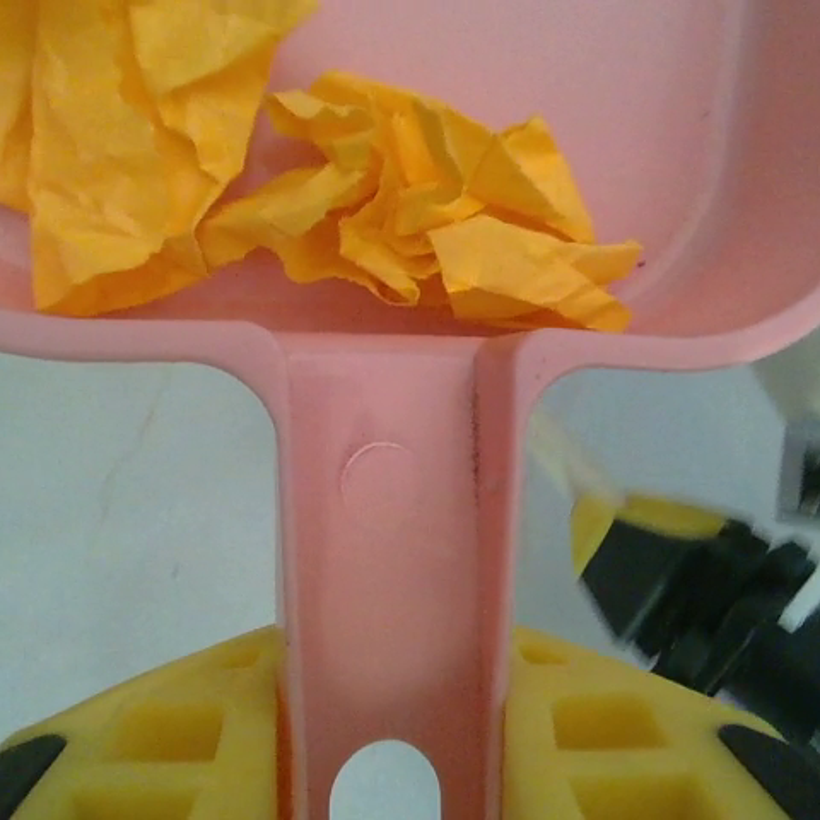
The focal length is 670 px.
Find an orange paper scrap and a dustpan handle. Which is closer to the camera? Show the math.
Orange paper scrap: at (422, 195), depth ≈ 9.4 cm
Dustpan handle: at (400, 482), depth ≈ 7.3 cm
Comparison: 7.3 < 9.4
Closer to the camera: dustpan handle
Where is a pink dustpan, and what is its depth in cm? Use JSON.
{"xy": [738, 135], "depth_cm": 11.1}
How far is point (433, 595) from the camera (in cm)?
7.5
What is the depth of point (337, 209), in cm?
9.8
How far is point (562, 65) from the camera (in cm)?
11.2
